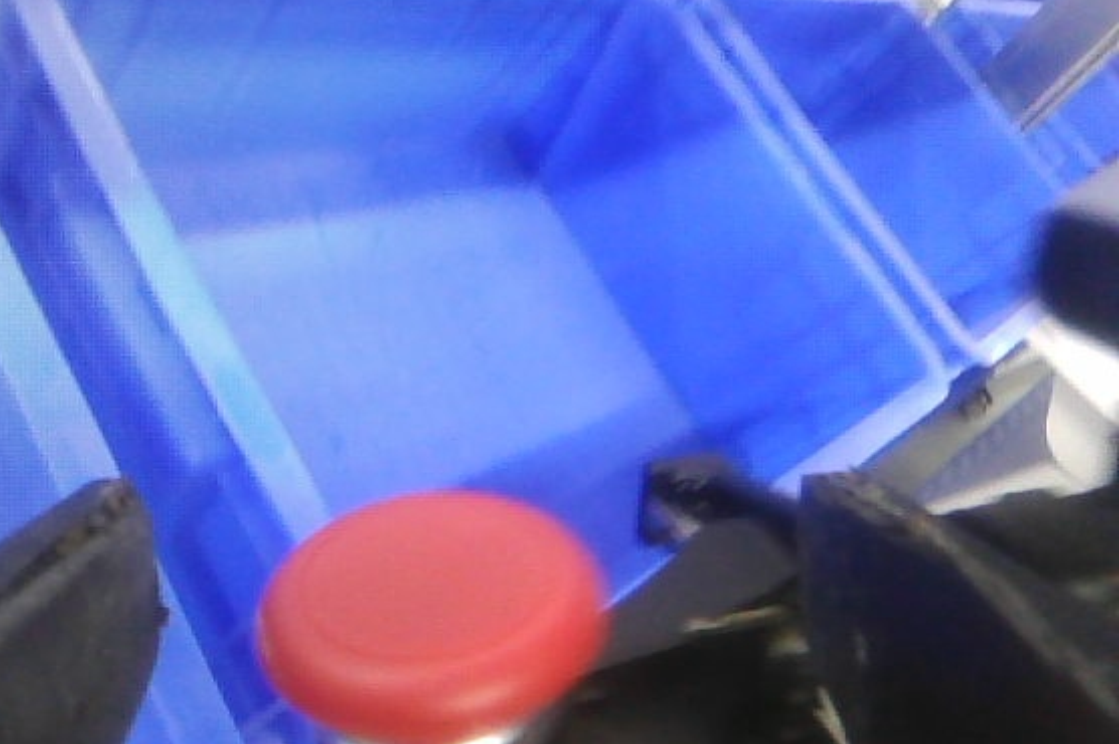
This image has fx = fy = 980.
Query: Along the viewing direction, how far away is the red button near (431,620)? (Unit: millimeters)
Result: 120 mm
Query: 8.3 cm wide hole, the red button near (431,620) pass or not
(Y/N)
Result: Y
